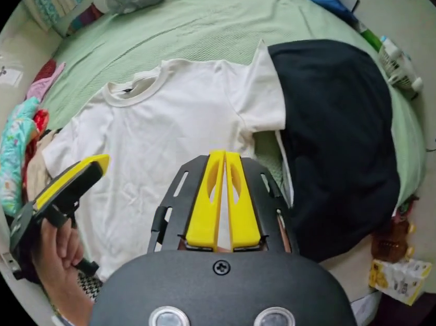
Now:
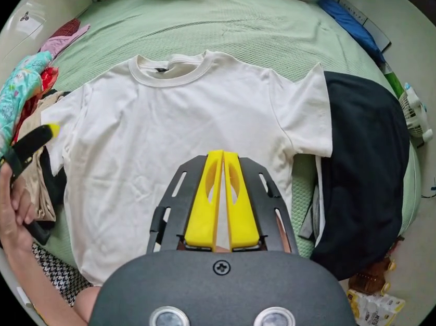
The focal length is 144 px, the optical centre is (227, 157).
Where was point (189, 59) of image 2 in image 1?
[148, 74]
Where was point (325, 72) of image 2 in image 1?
[270, 47]
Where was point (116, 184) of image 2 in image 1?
[111, 194]
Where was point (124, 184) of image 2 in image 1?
[117, 193]
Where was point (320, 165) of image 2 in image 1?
[281, 139]
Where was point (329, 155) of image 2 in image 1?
[282, 127]
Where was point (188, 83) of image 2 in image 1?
[151, 95]
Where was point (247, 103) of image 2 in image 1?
[203, 98]
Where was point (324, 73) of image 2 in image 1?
[268, 48]
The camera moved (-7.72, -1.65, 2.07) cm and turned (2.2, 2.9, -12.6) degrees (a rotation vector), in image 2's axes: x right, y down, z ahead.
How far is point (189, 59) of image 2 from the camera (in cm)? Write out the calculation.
In image 1: (148, 74)
Lens distortion: too large to triangulate
Estimated depth ≈ 27.7 cm
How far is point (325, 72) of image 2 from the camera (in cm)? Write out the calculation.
In image 1: (270, 47)
Lens distortion: too large to triangulate
Estimated depth ≈ 21.4 cm
